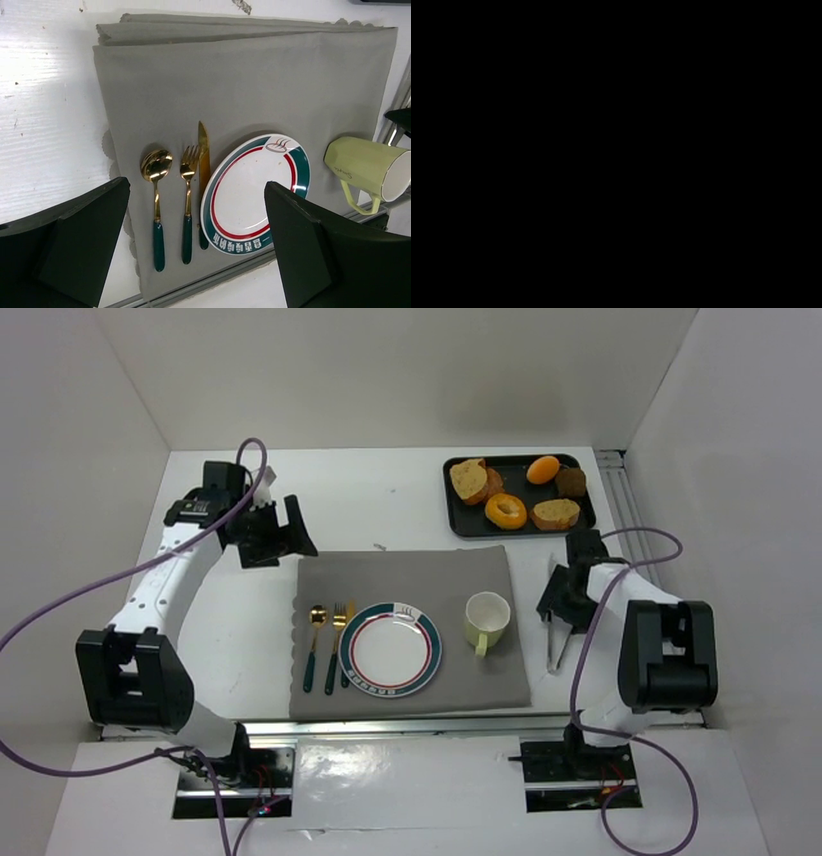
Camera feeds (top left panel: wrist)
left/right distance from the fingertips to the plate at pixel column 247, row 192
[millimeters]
right by 69

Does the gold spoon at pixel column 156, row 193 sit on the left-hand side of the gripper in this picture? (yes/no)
Yes.

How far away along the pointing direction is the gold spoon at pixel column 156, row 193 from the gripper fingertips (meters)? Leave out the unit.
0.082

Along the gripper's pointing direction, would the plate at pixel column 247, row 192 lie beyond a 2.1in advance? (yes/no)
Yes.

